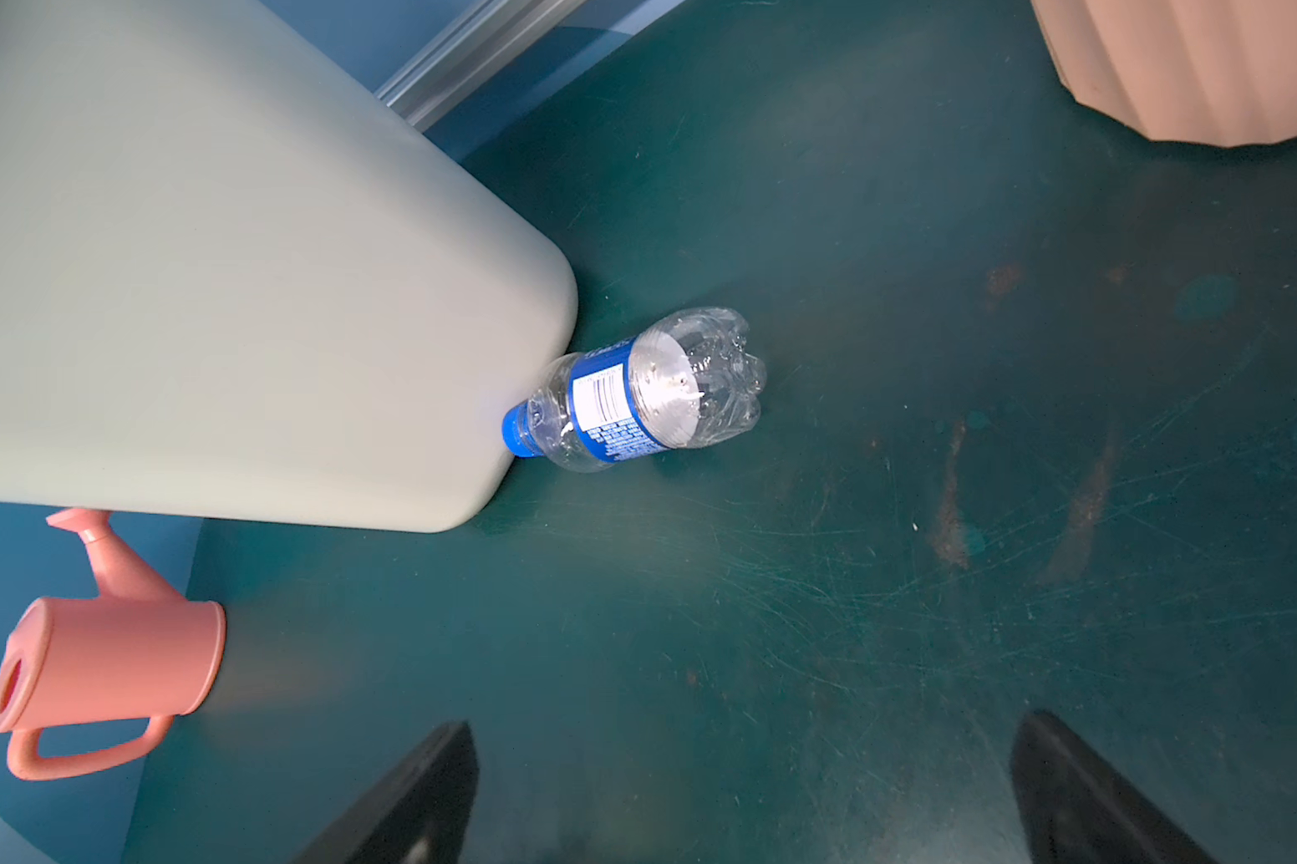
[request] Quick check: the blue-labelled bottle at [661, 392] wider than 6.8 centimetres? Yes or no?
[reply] No.
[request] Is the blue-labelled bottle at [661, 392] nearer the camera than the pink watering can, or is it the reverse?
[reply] The blue-labelled bottle.
